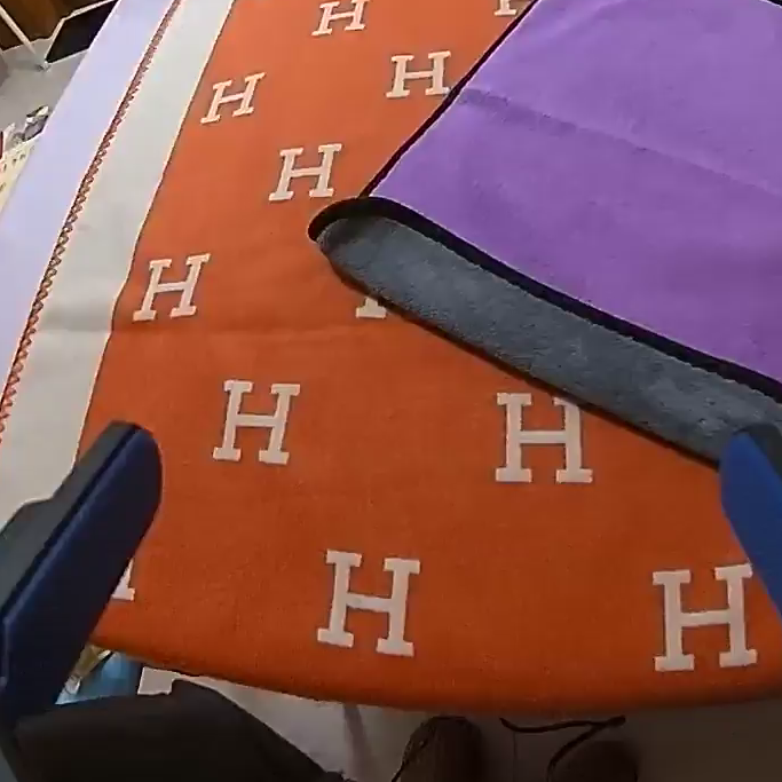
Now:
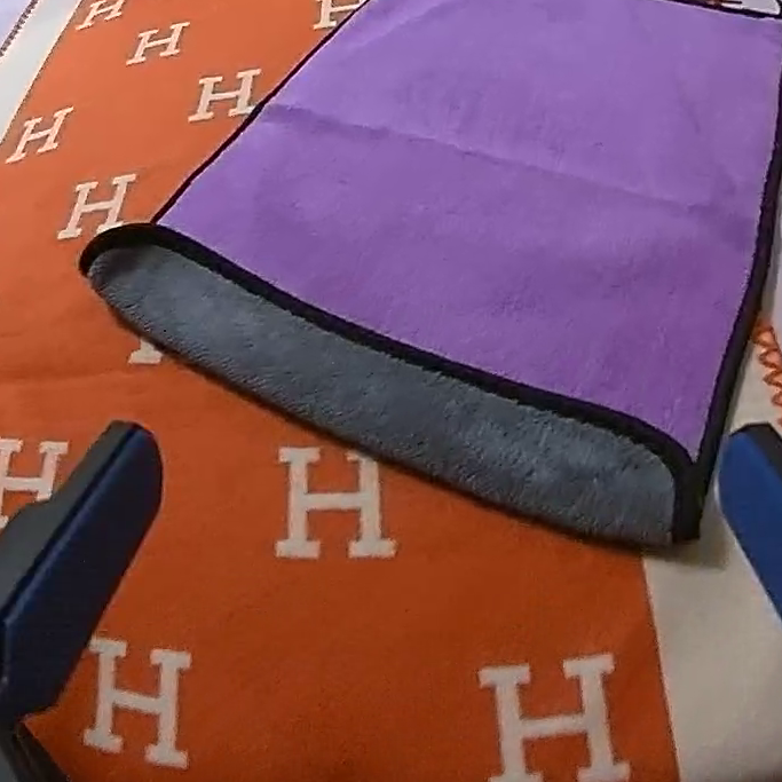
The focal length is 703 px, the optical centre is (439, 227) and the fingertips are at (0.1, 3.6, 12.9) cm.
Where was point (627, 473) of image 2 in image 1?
[771, 425]
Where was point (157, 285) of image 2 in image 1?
[383, 252]
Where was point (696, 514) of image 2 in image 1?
out of view
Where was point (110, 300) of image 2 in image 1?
[337, 262]
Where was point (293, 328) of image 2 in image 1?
[510, 294]
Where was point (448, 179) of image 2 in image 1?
[626, 172]
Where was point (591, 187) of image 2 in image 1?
[744, 188]
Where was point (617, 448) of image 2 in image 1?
[764, 405]
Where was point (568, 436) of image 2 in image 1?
[728, 394]
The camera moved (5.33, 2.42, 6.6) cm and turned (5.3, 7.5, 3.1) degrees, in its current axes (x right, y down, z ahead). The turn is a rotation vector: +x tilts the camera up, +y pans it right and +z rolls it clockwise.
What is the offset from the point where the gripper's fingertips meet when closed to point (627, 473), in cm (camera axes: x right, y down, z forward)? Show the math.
Same point in image 1: (771, 425)
Lens distortion: too large to triangulate
Estimated depth ≈ 22.6 cm
Right of the camera ≈ 6.5 cm
Down from the camera ≈ 8.5 cm
Offset = (right, down, depth) − fingertips = (6.5, 8.5, 22.6) − (0.1, 3.6, 12.9) = (6.4, 4.9, 9.7) cm
Is that point where the fingertips would close? no
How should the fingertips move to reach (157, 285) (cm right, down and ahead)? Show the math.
Same point in image 1: (383, 252)
Lens distortion: too large to triangulate
Estimated depth ≈ 30.7 cm
Right of the camera ≈ -13.1 cm
Down from the camera ≈ 2.7 cm
Offset = (right, down, depth) − fingertips = (-13.1, 2.7, 30.7) − (0.1, 3.6, 12.9) = (-13.2, -0.9, 17.8) cm
Is that point where the fingertips would close? no
